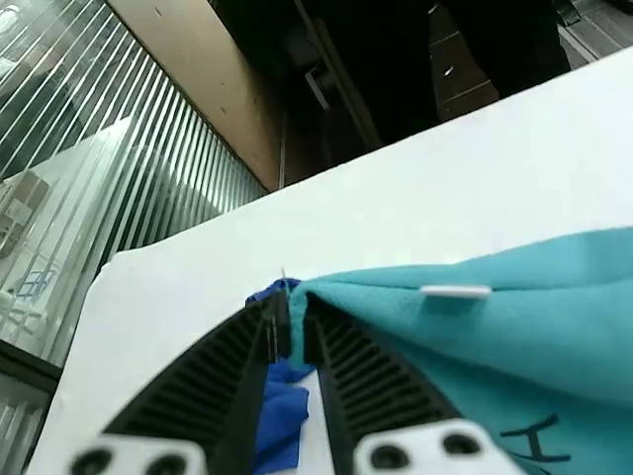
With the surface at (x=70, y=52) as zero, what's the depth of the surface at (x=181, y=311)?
Approx. -289 mm
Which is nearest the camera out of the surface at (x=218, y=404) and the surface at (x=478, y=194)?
The surface at (x=218, y=404)
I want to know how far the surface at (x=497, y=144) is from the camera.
Approx. 474 mm
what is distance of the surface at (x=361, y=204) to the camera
Approx. 511 mm
